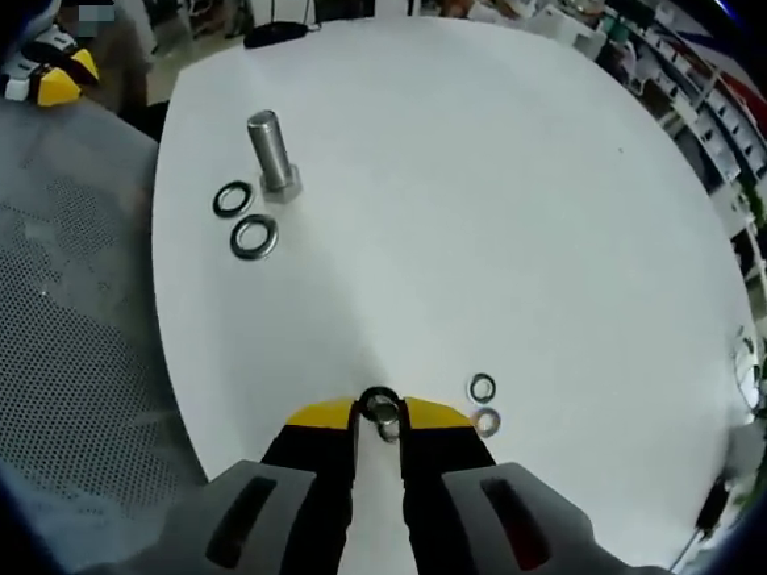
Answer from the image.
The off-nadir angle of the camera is 20 degrees.
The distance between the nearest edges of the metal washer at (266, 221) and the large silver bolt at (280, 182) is 1 centimeter.
